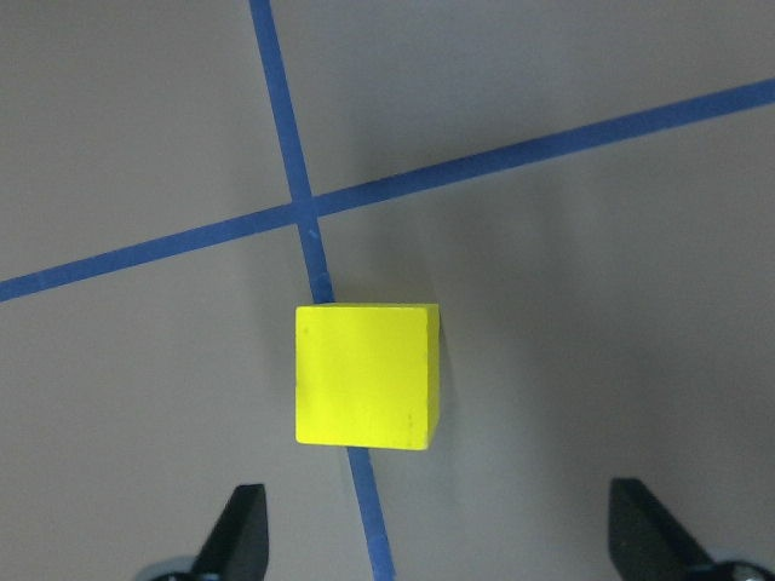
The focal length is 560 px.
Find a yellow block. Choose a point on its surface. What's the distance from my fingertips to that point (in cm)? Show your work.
Where the fingertips would meet: at (434, 494), depth ≈ 16.0 cm
Yellow block: at (367, 357), depth ≈ 20.4 cm
Forward = object depth - fingertip depth = 20.4 - 16.0 = 4.4 cm
Right of the fingertips ≈ -2.1 cm
Down from the fingertips ≈ -3.4 cm
Distance = √(forward² + right² + down²) = √(4.4² + (-2.1)² + (-3.4)²) = 5.9 cm
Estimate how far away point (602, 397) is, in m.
0.237
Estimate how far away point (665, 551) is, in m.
0.114
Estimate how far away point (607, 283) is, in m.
0.238
